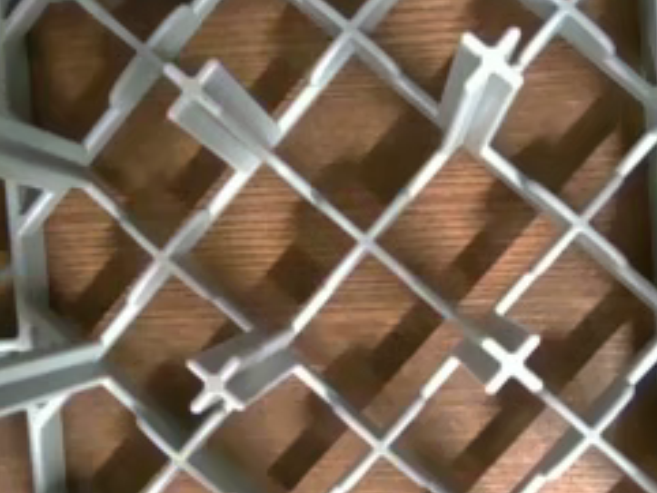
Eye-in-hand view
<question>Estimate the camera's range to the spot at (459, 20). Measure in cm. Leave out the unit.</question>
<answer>24.9</answer>
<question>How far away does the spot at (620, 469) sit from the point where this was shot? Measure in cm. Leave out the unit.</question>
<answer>24.2</answer>
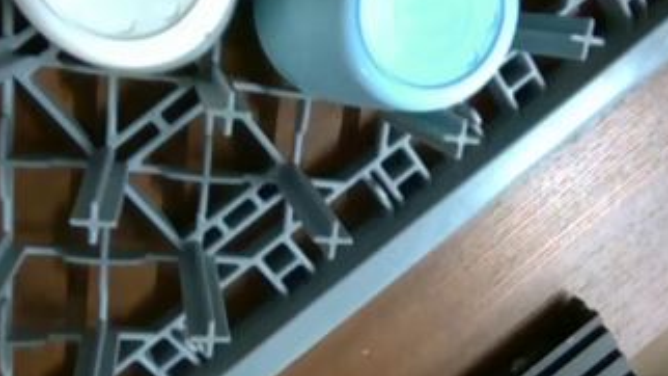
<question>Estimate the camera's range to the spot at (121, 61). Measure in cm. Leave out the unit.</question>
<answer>18.0</answer>
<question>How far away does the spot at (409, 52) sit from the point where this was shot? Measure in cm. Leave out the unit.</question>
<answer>19.3</answer>
